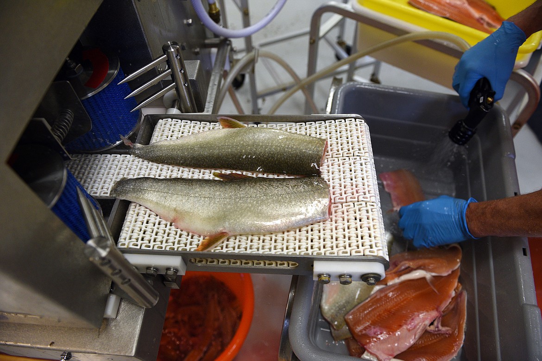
Query: Please tell me whether the clear plastic tubing at x=369, y=51 or the pink salmon fillet at x=422, y=264 is farther from the camera.
Result: the clear plastic tubing
Query: The blue nitrile glove at x=488, y=61 — depth (cm)?
Result: ~70.2 centimetres
Query: In this picture, how far from the camera is the point at x=187, y=166 (cm)?
Result: ~54.7 centimetres
Query: I'm wondering how far the blue nitrile glove at x=488, y=61 is from the pink salmon fillet at x=422, y=264. [cm]
Result: ~39.2 centimetres
Query: Depth reading at the point at x=132, y=18 (cm)?
Result: ~53.9 centimetres
Query: Ranking the point at x=239, y=200 and the point at x=513, y=40 by distance from the camera, which comes out farther?
Result: the point at x=513, y=40
Query: I'd like to know the distance between the point at x=132, y=18 and the clear plastic tubing at x=369, y=51. [cm]
Result: ~53.8 centimetres
